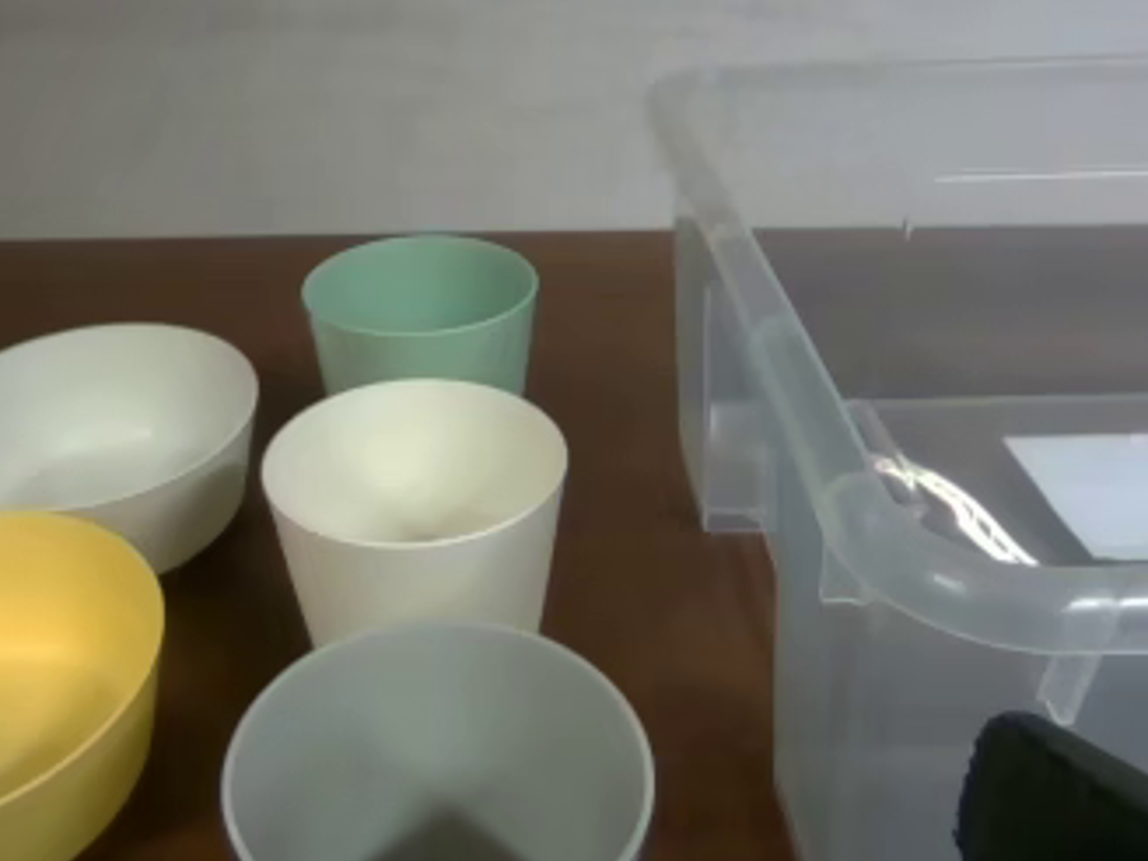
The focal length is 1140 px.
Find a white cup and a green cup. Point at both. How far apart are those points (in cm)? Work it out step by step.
White cup: at (411, 470), depth ≈ 33.1 cm
Green cup: at (418, 302), depth ≈ 41.0 cm
Offset in the image plane ≈ 5.4 cm
Depth offset = 41.0 - 33.1 = 7.9 cm
Total distance = sqrt(offset in the image plane^2 + depth offset^2) = sqrt(5.4^2 + 7.9^2) = 9.6 cm
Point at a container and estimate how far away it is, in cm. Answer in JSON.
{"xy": [1118, 302], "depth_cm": 42.2}
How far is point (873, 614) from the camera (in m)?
0.207
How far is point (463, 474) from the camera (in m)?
0.328
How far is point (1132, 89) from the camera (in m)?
0.380
